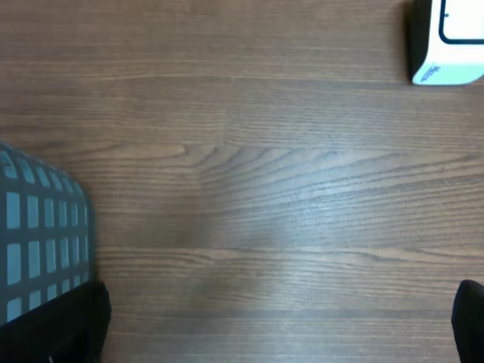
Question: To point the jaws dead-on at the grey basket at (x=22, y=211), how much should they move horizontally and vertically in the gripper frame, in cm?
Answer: Left 18.1 cm, down 4.8 cm.

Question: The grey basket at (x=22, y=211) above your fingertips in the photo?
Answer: Yes.

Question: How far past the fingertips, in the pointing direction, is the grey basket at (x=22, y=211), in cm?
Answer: About 12.7 cm.

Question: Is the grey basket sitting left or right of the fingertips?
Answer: Left.

